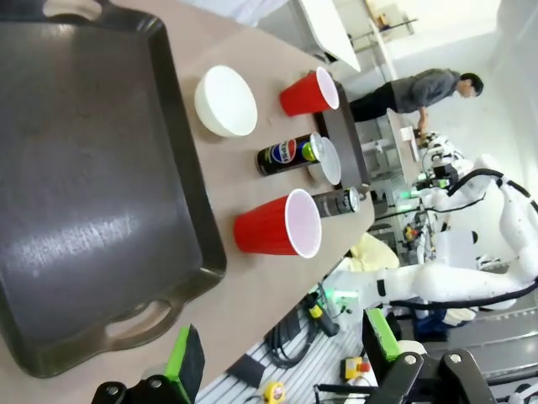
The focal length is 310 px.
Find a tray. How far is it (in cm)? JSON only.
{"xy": [109, 231], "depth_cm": 28.9}
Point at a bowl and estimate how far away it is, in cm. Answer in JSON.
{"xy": [224, 103], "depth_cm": 41.6}
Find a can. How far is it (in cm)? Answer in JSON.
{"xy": [303, 151], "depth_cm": 47.5}
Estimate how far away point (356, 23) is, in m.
3.838
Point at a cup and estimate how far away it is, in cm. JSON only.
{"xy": [282, 226], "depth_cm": 38.9}
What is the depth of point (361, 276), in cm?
97.8
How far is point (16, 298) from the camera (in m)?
0.192
